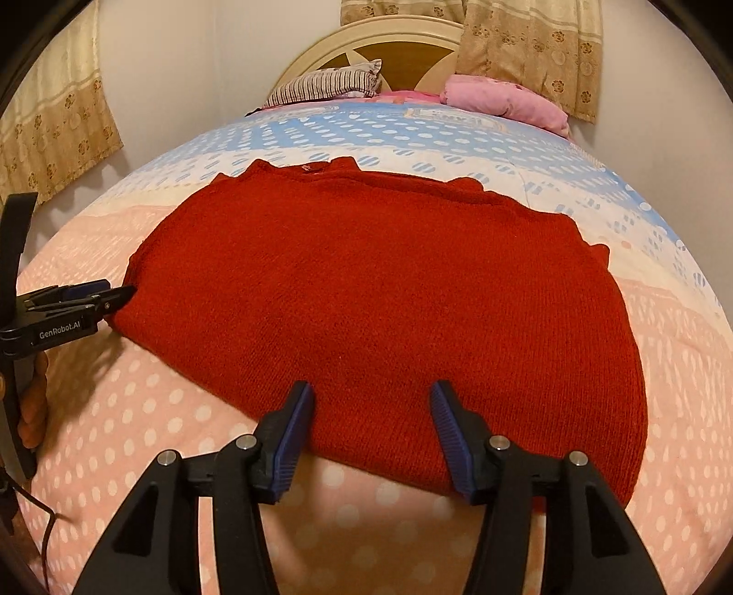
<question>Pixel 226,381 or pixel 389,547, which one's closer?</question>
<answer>pixel 389,547</answer>
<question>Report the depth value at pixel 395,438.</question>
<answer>~0.098 m</answer>
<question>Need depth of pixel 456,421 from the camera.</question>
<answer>~0.081 m</answer>
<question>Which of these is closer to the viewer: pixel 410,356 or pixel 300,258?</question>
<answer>pixel 410,356</answer>
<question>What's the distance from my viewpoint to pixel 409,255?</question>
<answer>~0.166 m</answer>
